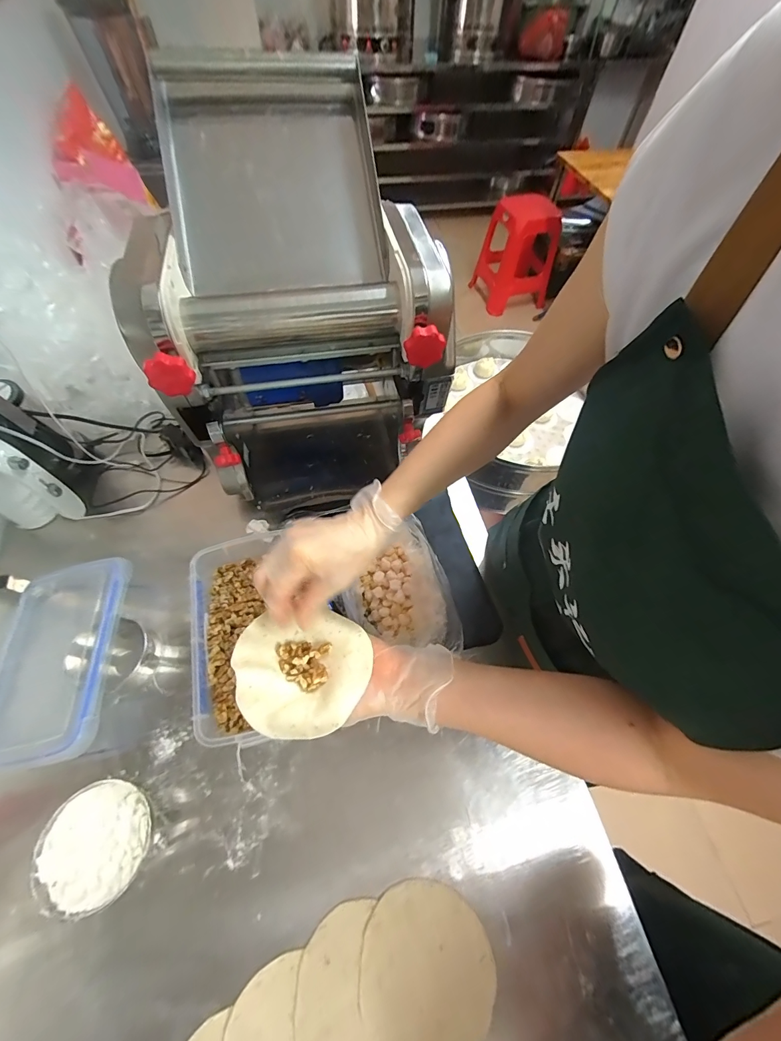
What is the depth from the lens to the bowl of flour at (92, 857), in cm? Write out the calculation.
Edge pixels: (92, 783), (92, 914)
True size parallel to the image plane ≈ 14.5 cm
Size in the image = 914 - 783 = 131 px
Focal length ≈ 370 px
Distance from the camera = focal length · true size / size in the image = 370 · 14.5 / 131 = 41.0 cm
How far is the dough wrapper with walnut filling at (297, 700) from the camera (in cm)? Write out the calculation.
Edge pixels: (230, 665), (373, 665)
True size parallel to the image plane ≈ 13.6 cm
Size in the image = 373 - 230 = 143 px
Distance from the camera = focal length · true size / size in the image = 370 · 13.6 / 143 = 35.2 cm
